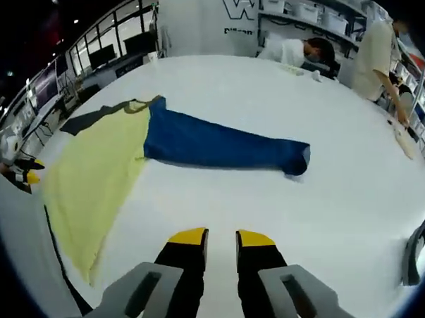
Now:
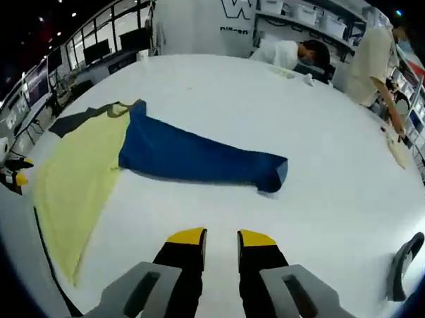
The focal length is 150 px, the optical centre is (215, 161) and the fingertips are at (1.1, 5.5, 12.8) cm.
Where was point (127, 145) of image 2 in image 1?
[151, 136]
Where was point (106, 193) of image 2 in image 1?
[131, 182]
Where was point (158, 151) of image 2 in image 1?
[185, 140]
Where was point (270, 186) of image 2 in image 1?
[295, 168]
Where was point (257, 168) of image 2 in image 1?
[282, 153]
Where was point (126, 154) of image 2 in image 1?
[151, 144]
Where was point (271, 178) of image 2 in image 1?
[296, 161]
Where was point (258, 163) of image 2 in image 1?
[283, 149]
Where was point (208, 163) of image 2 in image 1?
[237, 149]
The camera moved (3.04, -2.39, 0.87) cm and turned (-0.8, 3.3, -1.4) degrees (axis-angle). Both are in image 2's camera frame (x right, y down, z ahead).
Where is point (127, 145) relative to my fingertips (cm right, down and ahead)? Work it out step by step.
Same point in image 1: (151, 136)
Lens distortion: too large to triangulate
Estimated depth ≈ 24.9 cm
Right of the camera ≈ -16.7 cm
Down from the camera ≈ -3.1 cm
From the fingertips = (right, down, depth) − fingertips = (-16.7, -3.1, 24.9) − (1.1, 5.5, 12.8) = (-17.8, -8.6, 12.1) cm
Would closing now pinch that exact spot? no
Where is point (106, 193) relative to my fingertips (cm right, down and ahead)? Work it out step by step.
Same point in image 1: (131, 182)
Lens distortion: too large to triangulate
Estimated depth ≈ 19.9 cm
Right of the camera ≈ -18.3 cm
Down from the camera ≈ 5.4 cm
From the fingertips = (right, down, depth) − fingertips = (-18.3, 5.4, 19.9) − (1.1, 5.5, 12.8) = (-19.4, -0.1, 7.1) cm
Would closing now pinch that exact spot? no
